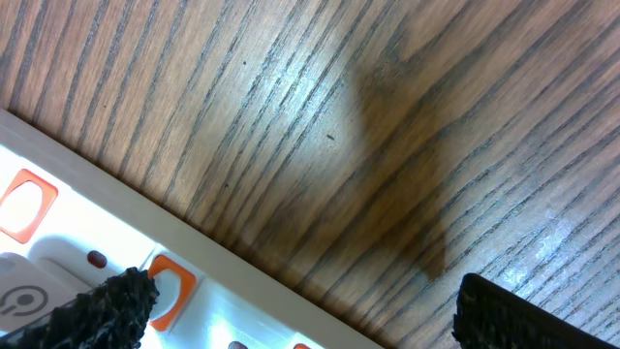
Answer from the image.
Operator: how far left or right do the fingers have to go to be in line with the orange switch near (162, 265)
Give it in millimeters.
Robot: About 47 mm left.
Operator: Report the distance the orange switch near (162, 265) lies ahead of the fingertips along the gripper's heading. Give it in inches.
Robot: 0.3 in ahead.
